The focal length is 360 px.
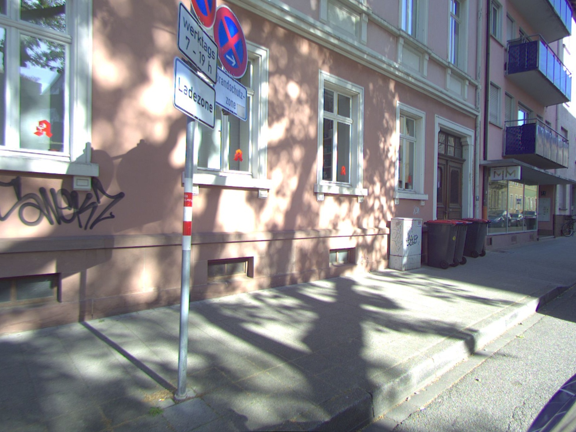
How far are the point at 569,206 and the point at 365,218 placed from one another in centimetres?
1848

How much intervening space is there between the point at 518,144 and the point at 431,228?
6.70 m

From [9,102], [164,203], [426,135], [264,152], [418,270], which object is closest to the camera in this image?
[9,102]

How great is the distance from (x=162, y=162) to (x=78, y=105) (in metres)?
1.08

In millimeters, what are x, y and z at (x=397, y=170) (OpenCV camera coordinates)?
(2465, -978, 8084)

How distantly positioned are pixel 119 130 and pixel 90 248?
1.34 m

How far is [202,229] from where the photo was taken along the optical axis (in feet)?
16.0

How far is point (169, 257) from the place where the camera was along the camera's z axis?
14.8ft

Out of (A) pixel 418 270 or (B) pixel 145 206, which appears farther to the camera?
(A) pixel 418 270

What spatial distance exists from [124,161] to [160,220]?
80 cm

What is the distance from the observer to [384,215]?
7763 mm

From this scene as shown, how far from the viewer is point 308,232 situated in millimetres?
6097

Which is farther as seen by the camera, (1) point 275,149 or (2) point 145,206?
(1) point 275,149

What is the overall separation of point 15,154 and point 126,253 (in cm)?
145

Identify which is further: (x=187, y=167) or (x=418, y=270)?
(x=418, y=270)

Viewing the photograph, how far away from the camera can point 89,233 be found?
392 centimetres

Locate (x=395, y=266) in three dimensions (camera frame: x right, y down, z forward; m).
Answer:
(2.32, 1.04, 7.75)

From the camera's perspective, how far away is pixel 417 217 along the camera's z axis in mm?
7869

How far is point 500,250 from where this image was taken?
37.0 ft

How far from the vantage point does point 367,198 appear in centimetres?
734

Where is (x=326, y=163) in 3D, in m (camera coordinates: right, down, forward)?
(0.83, -1.08, 7.71)

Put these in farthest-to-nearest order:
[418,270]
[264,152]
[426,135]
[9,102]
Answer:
1. [426,135]
2. [418,270]
3. [264,152]
4. [9,102]

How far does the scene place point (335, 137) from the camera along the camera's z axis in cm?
690
